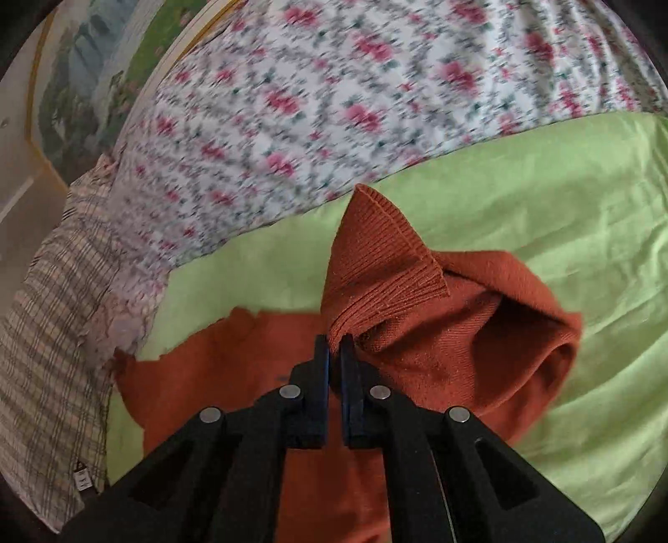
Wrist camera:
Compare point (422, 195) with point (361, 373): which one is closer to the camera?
Point (361, 373)
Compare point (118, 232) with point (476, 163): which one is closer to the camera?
Point (476, 163)
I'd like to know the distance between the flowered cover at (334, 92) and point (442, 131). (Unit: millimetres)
158mm
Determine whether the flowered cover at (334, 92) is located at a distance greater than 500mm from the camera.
No
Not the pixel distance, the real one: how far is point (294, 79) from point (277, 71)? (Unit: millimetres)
30mm
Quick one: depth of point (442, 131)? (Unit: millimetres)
285mm
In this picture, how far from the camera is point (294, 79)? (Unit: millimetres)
287mm
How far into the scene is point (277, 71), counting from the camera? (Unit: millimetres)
280mm
